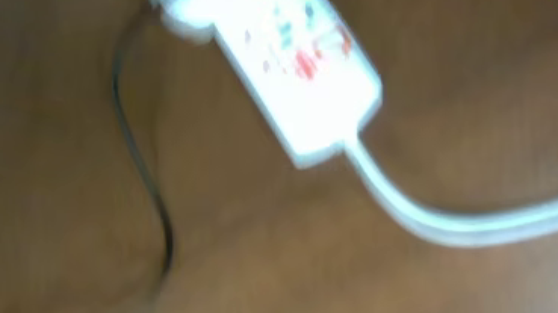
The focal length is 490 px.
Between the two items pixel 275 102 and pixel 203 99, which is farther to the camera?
pixel 203 99

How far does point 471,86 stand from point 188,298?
0.235m

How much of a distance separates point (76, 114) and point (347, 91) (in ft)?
0.679

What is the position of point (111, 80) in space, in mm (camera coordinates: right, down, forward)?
(-124, -56, 359)

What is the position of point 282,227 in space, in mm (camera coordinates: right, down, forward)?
(2, 48, 331)

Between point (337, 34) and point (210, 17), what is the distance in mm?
79

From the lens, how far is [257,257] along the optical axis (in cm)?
33.5

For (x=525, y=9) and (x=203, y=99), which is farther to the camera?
(x=203, y=99)

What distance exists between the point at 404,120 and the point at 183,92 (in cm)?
15.1

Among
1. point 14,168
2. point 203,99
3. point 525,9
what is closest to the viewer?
point 525,9

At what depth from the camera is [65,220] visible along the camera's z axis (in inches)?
14.55

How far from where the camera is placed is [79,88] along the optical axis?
365 mm

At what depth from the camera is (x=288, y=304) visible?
1.083 feet

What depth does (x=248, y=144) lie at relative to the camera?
33.5 centimetres

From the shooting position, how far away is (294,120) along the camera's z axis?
0.991 feet

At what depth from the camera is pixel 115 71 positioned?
0.358 meters

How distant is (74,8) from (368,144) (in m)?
0.240

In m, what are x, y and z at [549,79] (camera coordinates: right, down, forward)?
(0.157, -0.045, 0.293)

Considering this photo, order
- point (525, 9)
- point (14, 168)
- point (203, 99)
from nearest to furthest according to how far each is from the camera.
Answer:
point (525, 9)
point (203, 99)
point (14, 168)

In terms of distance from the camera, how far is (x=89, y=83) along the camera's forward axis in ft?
1.191

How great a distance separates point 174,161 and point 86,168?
0.073 meters

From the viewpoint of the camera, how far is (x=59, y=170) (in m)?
0.371
